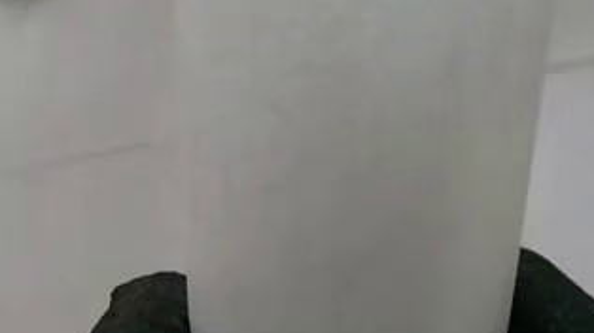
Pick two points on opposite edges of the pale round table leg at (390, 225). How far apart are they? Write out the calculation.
Actual span ≈ 3.0 cm
Edge pixels: (186, 225), (521, 225)
Apparent span = 521 − 186 = 335 px
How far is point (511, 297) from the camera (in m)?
0.073
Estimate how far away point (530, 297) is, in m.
0.075
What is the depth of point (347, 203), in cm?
6.1
